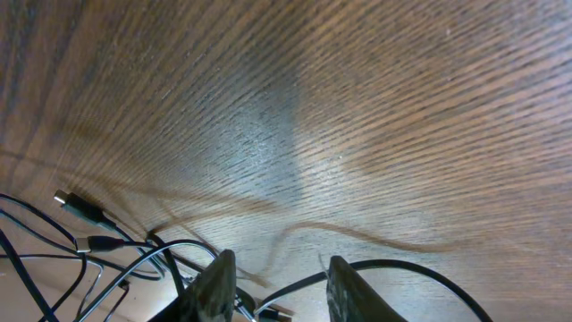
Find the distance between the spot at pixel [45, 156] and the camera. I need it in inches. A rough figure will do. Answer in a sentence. I'd estimate 6 inches.
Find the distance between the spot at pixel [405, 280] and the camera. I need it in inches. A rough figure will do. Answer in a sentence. I'd estimate 5 inches.
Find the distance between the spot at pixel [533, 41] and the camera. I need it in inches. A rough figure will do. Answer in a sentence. I'd estimate 2 inches.
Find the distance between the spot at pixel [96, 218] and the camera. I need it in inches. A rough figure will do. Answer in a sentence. I'd estimate 7 inches.
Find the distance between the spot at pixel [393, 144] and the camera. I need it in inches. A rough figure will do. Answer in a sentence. I'd estimate 3 inches.
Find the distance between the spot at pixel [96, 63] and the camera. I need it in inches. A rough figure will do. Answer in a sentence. I'd estimate 4 inches.
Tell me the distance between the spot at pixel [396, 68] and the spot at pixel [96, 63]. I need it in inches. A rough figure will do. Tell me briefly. Best guess: 3 inches.
